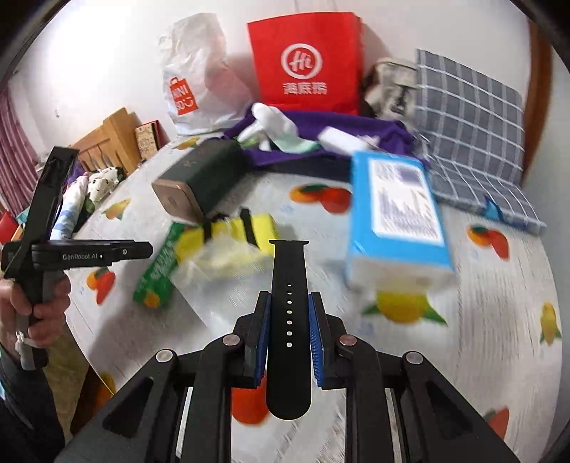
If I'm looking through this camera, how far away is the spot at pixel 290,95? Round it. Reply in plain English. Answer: Somewhere near 0.42 m.
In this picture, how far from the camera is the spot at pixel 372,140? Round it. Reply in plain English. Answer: About 0.36 m.
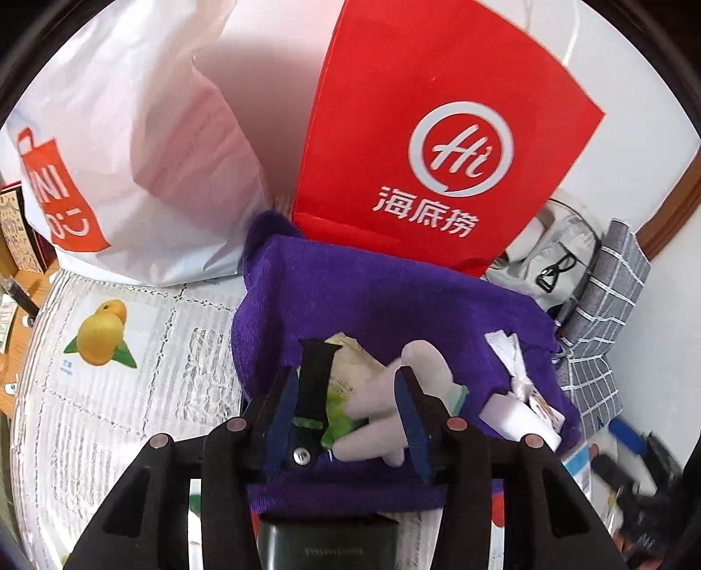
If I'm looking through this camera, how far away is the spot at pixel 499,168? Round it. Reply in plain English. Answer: Somewhere near 0.17 m.
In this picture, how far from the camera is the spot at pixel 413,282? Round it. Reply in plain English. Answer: About 0.26 m.
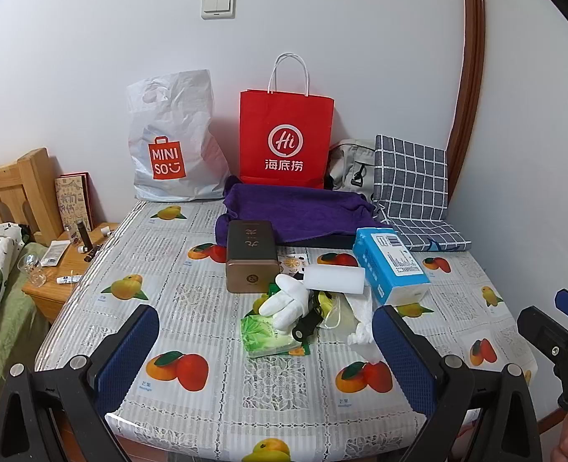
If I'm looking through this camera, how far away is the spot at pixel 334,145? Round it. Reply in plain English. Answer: Somewhere near 0.67 m.
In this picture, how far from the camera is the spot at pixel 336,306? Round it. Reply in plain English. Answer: About 0.33 m.
